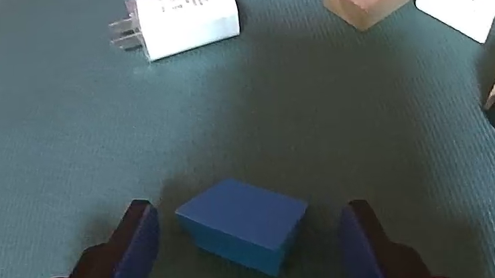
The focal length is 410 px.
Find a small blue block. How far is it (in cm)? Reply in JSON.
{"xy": [244, 223], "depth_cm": 11.6}
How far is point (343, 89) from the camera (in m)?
0.167
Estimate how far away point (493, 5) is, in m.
0.161
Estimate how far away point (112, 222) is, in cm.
13.6
